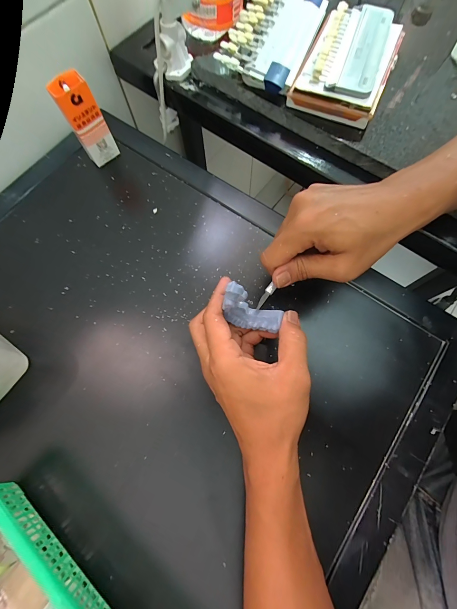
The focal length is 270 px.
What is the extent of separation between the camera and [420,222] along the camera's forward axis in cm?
22.7

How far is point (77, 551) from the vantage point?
0.822ft

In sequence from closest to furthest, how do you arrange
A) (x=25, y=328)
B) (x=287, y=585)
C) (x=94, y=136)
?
(x=287, y=585) < (x=25, y=328) < (x=94, y=136)

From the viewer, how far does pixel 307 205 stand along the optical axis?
0.230 metres

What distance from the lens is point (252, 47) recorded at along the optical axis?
31.7 cm

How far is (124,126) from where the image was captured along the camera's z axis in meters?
0.400

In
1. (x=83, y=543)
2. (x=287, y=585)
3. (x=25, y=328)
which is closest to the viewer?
(x=287, y=585)

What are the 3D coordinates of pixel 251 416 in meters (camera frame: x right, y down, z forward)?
(0.019, 0.091, 0.218)

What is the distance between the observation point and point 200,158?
624 millimetres

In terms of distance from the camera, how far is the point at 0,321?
31.3cm

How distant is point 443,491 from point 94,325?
50.6 centimetres

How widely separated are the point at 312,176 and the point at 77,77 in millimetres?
286

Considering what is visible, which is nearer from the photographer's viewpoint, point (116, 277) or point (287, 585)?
point (287, 585)

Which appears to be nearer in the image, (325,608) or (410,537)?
(325,608)

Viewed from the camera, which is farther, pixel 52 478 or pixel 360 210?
pixel 52 478

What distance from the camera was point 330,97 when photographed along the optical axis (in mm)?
289

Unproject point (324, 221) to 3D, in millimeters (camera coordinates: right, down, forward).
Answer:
(80, -69, 223)

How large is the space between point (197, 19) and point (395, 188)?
1.183ft

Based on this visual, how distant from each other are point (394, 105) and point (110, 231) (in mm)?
374

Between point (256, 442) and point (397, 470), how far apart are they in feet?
0.512

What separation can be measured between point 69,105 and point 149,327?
10.42 inches

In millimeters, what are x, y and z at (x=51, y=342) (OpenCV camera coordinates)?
(-204, 43, 308)

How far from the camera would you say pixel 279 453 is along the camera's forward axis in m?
0.211
